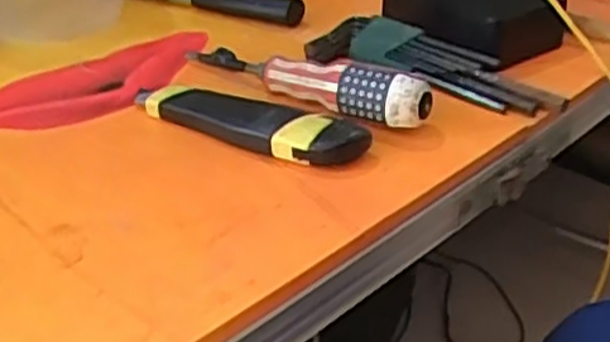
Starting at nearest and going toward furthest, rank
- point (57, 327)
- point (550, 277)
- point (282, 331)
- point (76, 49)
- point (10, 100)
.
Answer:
point (57, 327) < point (282, 331) < point (10, 100) < point (76, 49) < point (550, 277)

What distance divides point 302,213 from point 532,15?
22.9 cm

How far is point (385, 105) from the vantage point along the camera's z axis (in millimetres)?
443

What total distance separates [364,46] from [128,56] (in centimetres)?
16.6

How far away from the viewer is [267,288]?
1.143ft

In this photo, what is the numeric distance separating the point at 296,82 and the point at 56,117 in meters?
0.15

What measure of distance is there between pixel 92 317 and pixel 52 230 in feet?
0.24

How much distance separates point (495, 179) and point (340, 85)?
106 millimetres

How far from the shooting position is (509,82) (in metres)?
0.50

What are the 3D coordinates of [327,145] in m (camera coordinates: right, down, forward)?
(0.012, -0.014, 0.422)

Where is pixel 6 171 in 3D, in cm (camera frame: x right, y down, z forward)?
(-16.4, 0.0, 43.1)

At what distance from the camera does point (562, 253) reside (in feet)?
3.39

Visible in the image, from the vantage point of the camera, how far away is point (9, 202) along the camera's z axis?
40.5cm

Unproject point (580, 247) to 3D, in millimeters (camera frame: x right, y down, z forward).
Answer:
(368, 103, 1059)

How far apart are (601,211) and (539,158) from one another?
650 millimetres

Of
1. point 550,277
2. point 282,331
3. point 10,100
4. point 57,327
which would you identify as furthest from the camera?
point 550,277

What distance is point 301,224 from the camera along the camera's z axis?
1.259 ft

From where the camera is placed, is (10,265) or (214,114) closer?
(10,265)

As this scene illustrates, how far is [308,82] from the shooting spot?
0.48 metres

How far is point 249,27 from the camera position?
23.58 inches

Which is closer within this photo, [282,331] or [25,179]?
[282,331]

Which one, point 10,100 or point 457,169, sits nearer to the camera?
point 457,169

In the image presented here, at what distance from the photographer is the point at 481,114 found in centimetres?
48.1
